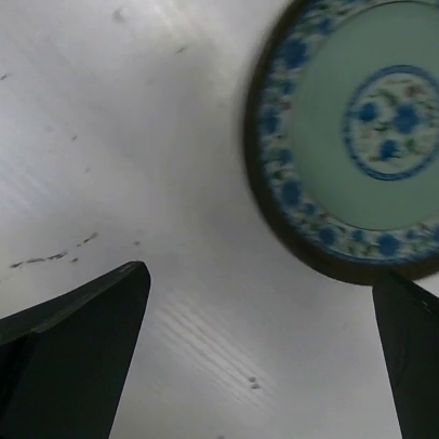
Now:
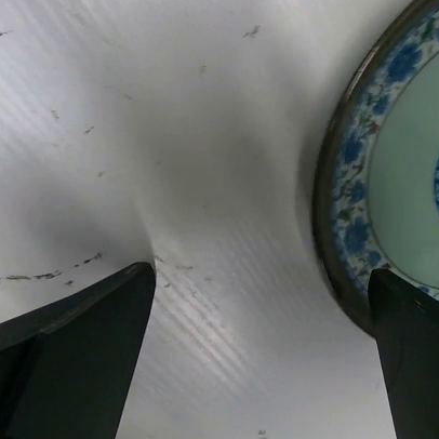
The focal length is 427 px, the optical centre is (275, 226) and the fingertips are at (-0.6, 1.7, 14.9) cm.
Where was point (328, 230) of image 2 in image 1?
[263, 187]
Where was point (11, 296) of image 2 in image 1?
[31, 277]
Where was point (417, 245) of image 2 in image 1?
[345, 195]
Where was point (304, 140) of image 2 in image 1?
[232, 121]
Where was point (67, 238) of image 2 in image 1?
[68, 224]
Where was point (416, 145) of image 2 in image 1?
[323, 114]
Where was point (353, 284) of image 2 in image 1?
[295, 231]
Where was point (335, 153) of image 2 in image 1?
[256, 127]
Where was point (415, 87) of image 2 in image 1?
[312, 69]
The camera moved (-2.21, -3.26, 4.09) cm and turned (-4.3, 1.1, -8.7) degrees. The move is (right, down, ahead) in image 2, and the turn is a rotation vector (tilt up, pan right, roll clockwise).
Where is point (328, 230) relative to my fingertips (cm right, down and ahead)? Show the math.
Match in image 1: (263, 187)
Lens distortion: small
Without the rotation = (263, 187) rotated by (4.3, -1.1, 8.7) degrees = (263, 152)
Disparity in y = 152 - 230 = -78 px
Pixels from centre = 152 - 226 = -74 px
Depth = (focal length * move down - pixels from centre * move ahead) / disparity = (427 * (-3.26) - (-74) * 4.09) / (-78) = (-1392.02 - (-302.66)) / (-78) = -1089.36 / (-78) = 14.0 cm
Right of the camera = (x - centre x) * depth / focal length = (328 - 275) * 14.0 / 427 = 1.7 cm
Down from the camera = (y - centre y) * depth / focal length = (230 - 226) * 14.0 / 427 = 0.1 cm
Offset = (right, down, depth) - fingertips = (1.7, 0.1, 14.0) - (-0.6, 1.7, 14.9) = (2.3, -1.6, -0.9) cm
Between the fingers? maybe
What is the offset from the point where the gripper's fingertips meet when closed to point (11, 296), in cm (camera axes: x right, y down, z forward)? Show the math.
Match in image 1: (31, 277)
Lens distortion: small
Without the rotation = (31, 277) rotated by (4.3, -1.1, 8.7) degrees = (18, 207)
Disparity in y = 207 - 296 = -89 px
Pixels from centre = 207 - 226 = -19 px
Depth = (focal length * move down - pixels from centre * move ahead) / disparity = (427 * (-3.26) - (-19) * 4.09) / (-89) = (-1392.02 - (-77.71)) / (-89) = -1314.31 / (-89) = 14.8 cm
Right of the camera = (x - centre x) * depth / focal length = (11 - 275) * 14.8 / 427 = -9.2 cm
Down from the camera = (y - centre y) * depth / focal length = (296 - 226) * 14.8 / 427 = 2.4 cm
Offset = (right, down, depth) - fingertips = (-9.2, 2.4, 14.8) - (-0.6, 1.7, 14.9) = (-8.6, 0.7, -0.1) cm
Between the fingers? no
